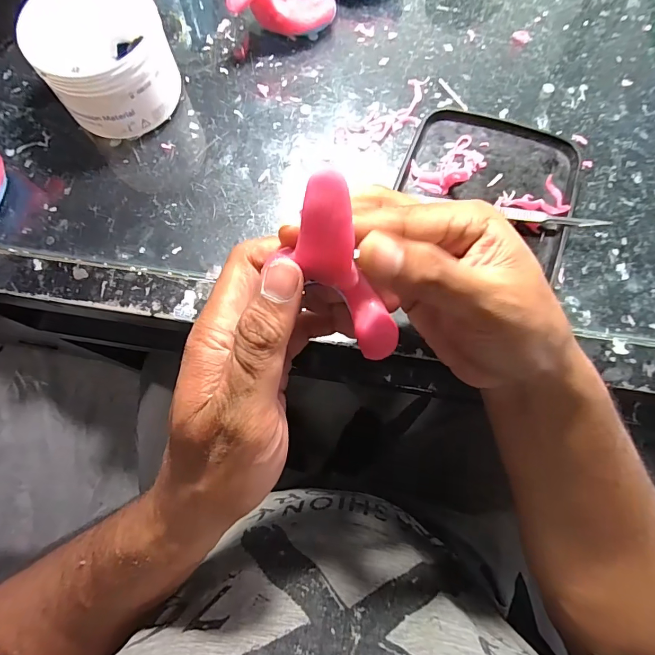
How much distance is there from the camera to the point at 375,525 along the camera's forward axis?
1.052 ft

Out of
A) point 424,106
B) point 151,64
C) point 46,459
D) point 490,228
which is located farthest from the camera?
point 46,459

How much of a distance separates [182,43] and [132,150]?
0.11 m

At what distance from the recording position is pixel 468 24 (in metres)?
0.35

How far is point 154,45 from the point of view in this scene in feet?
0.92

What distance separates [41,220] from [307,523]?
0.991 ft

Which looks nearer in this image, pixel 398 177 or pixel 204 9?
pixel 398 177

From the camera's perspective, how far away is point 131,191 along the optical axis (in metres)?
0.30

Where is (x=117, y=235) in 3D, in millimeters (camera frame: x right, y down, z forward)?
(-154, -67, 294)

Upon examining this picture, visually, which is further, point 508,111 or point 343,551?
point 508,111

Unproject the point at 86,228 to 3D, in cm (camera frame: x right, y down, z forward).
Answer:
(-17.9, -7.3, 29.5)

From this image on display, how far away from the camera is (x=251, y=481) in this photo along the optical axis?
0.16 metres

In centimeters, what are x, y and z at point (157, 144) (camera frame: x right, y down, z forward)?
(-13.3, -14.1, 31.2)

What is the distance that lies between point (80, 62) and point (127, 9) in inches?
1.98

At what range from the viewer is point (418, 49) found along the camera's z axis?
13.42 inches

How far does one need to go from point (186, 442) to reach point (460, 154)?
0.28m

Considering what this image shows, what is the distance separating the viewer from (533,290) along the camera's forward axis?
0.584 feet

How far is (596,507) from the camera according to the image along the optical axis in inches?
9.11

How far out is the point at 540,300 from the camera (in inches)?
7.03

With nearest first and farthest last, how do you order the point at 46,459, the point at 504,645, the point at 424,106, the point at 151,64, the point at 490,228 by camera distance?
the point at 490,228
the point at 504,645
the point at 151,64
the point at 424,106
the point at 46,459

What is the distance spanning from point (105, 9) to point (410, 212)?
261 mm

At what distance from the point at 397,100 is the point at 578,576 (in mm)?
353

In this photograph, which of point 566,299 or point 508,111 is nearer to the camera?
point 566,299
